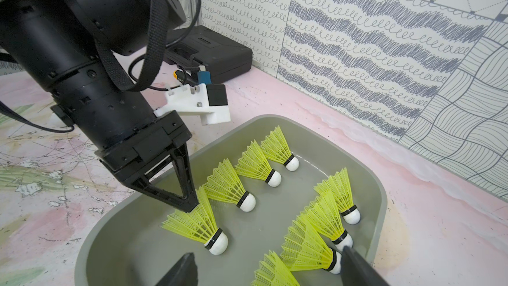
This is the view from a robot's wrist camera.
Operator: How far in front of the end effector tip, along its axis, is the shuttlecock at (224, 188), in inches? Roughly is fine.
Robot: 7
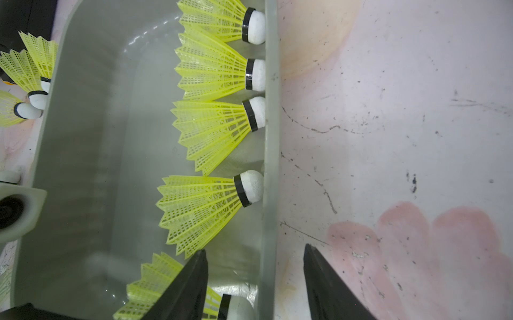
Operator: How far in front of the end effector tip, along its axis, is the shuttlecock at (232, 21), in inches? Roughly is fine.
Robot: 5
